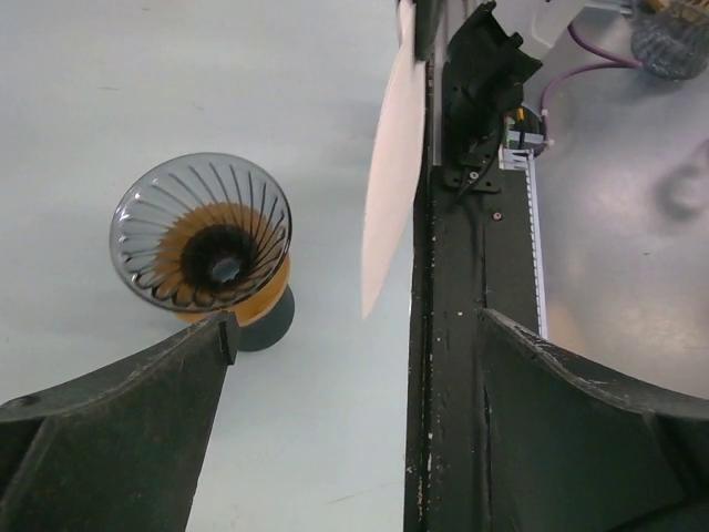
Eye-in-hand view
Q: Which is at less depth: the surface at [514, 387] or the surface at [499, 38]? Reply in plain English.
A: The surface at [514, 387] is in front.
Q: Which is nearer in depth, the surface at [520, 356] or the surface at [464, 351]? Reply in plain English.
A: Pretty sure it's the surface at [520, 356].
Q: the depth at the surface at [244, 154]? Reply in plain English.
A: Close to 51.9 cm.
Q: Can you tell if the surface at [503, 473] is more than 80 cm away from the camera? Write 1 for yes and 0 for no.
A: 0
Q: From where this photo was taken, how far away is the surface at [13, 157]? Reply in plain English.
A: About 49.3 cm.
